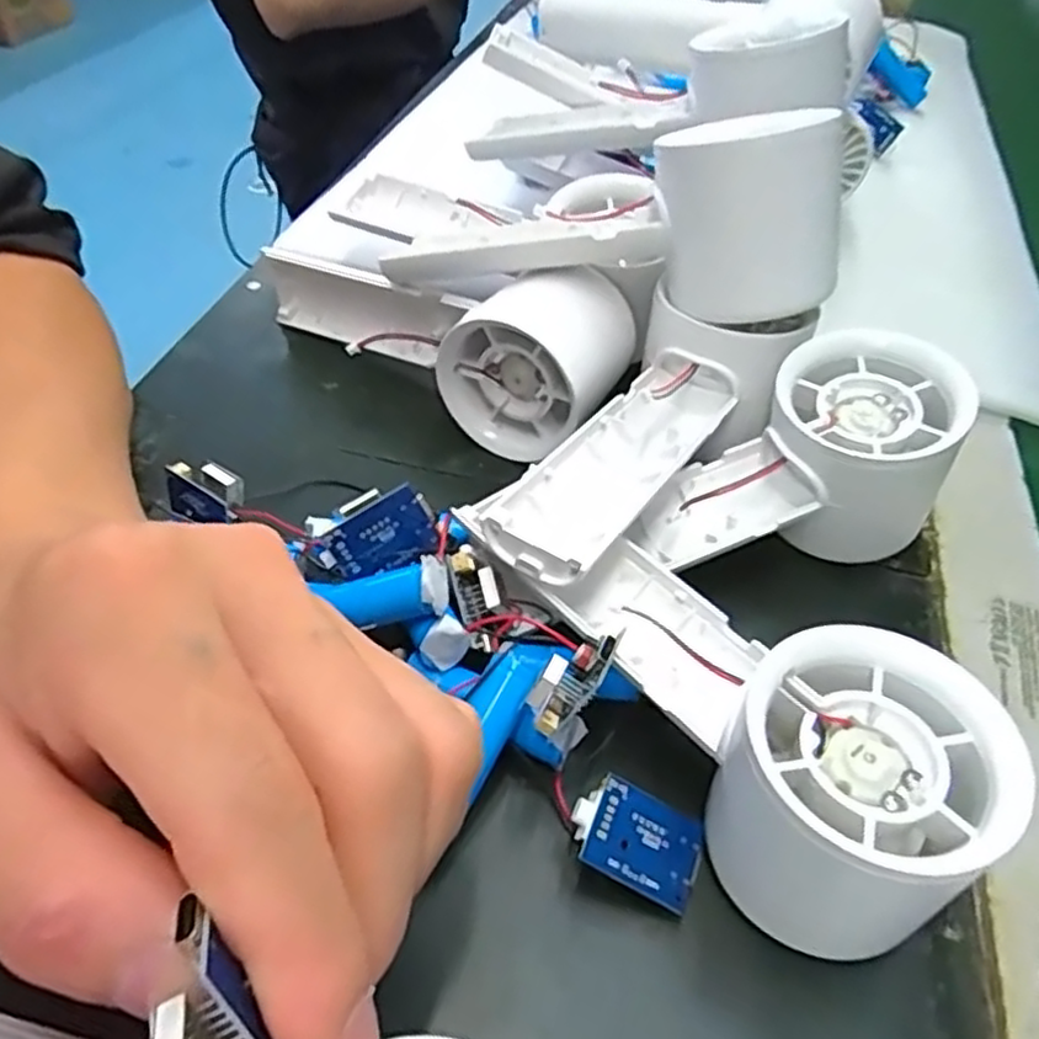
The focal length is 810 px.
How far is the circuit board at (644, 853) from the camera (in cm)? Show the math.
Opposite edges: (573, 807), (696, 875)
Physical span ≈ 3.4 cm
Apparent span = sqrt((696 - 573)^2 + (875 - 807)^2) = 141 px
Distance from the camera = focal length * physical span / apparent span = 810 * 3.4 / 141 = 19.5 cm
